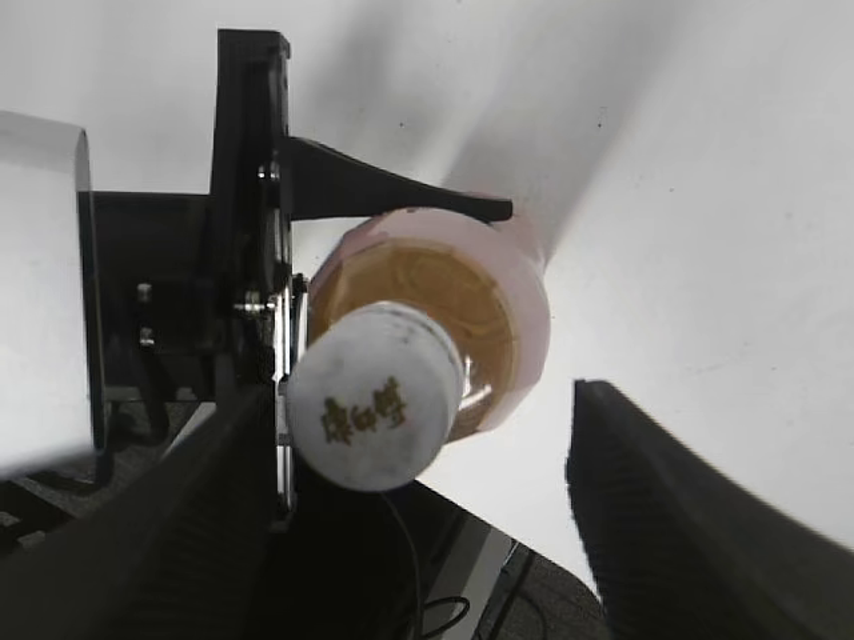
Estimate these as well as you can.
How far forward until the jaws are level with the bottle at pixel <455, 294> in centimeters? 3.3 cm
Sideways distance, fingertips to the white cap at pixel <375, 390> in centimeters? 0.8 cm to the left
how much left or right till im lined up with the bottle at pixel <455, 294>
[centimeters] 0.8 cm to the right
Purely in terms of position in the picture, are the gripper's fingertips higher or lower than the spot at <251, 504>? higher
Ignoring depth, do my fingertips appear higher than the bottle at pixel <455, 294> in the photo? no
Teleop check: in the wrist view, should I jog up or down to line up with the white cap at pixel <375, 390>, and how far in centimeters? 1.4 cm up
